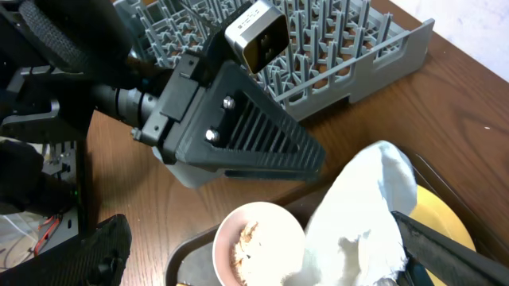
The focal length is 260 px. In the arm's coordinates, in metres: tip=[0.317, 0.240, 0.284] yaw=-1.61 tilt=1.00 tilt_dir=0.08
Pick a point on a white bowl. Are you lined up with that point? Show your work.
White bowl: pixel (266, 213)
Spot straight below the gripper: (295, 284)
Offset right in the image ≈ -0.031 m
Offset up in the image ≈ 0.084 m
Image right, in the arm's axes = (cos(yaw), sin(yaw)) = (cos(-1.61), sin(-1.61)) = (-0.039, -0.999)
Image up, in the arm's axes = (-sin(yaw), cos(yaw)) = (0.999, -0.039)
Move = offset right × image right + offset up × image up = -0.031 × (-0.039, -0.999) + 0.084 × (0.999, -0.039) = (0.085, 0.028) m
Target = tip + move = (0.317, 0.240) + (0.085, 0.028) = (0.402, 0.268) m
Distance to move = √(0.085² + 0.028²) = 0.089 m
Lined up (within 0.02 m)? 0.089 ≥ 0.02, so no
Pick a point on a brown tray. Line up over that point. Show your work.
Brown tray: pixel (189, 269)
Spot straight below the gripper: (295, 284)
Offset right in the image ≈ -0.148 m
Offset up in the image ≈ 0.019 m
Image right, in the arm's axes = (cos(yaw), sin(yaw)) = (cos(-1.61), sin(-1.61)) = (-0.039, -0.999)
Image up, in the arm's axes = (-sin(yaw), cos(yaw)) = (0.999, -0.039)
Move = offset right × image right + offset up × image up = -0.148 × (-0.039, -0.999) + 0.019 × (0.999, -0.039) = (0.025, 0.147) m
Target = tip + move = (0.317, 0.240) + (0.025, 0.147) = (0.342, 0.387) m
Distance to move = √(0.025² + 0.147²) = 0.149 m
Lined up before moving (within 0.02 m)? 0.149 ≥ 0.02, so no
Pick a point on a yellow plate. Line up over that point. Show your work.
Yellow plate: pixel (432, 213)
Spot straight below the gripper: (295, 284)
Offset right in the image ≈ 0.185 m
Offset up in the image ≈ 0.079 m
Image right, in the arm's axes = (cos(yaw), sin(yaw)) = (cos(-1.61), sin(-1.61)) = (-0.039, -0.999)
Image up, in the arm's axes = (-sin(yaw), cos(yaw)) = (0.999, -0.039)
Move = offset right × image right + offset up × image up = 0.185 × (-0.039, -0.999) + 0.079 × (0.999, -0.039) = (0.072, -0.188) m
Target = tip + move = (0.317, 0.240) + (0.072, -0.188) = (0.389, 0.052) m
Distance to move = √(0.072² + (-0.188)²) = 0.201 m
Lined up before moving (within 0.02 m)? 0.201 ≥ 0.02, so no
